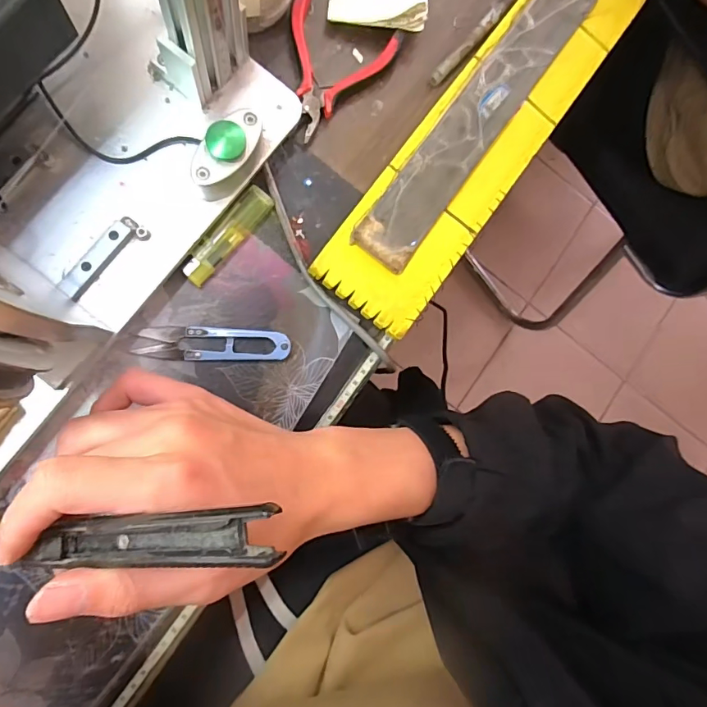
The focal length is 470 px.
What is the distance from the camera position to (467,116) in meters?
0.340

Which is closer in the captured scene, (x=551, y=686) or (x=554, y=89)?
(x=551, y=686)

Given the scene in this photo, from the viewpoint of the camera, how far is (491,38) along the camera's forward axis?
355mm

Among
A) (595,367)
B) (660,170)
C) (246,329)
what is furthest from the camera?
(595,367)

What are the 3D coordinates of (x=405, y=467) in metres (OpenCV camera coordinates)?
(0.027, 0.061, 0.251)

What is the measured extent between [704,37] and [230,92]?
0.460 meters

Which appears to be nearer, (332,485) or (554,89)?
(332,485)

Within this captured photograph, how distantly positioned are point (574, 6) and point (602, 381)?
90.3 centimetres

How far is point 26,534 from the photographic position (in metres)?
0.163

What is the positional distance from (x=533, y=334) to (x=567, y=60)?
0.757 meters

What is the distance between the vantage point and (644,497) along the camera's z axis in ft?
0.892

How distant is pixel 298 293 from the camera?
0.327m

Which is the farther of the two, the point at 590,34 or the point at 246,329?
the point at 590,34

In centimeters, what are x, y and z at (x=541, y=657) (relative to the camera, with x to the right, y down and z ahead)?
(8.9, 14.5, 22.9)

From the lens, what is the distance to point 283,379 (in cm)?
32.4

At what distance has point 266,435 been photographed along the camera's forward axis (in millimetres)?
225

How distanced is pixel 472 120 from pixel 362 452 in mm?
252

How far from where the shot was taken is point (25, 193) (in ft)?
0.907

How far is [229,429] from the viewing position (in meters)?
0.211

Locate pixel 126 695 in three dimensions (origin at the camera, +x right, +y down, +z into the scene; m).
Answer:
(-0.145, 0.217, 0.293)

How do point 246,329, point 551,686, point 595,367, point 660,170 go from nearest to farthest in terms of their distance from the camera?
1. point 551,686
2. point 246,329
3. point 660,170
4. point 595,367

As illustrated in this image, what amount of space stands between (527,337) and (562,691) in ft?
3.027

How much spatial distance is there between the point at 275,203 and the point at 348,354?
4.61 inches
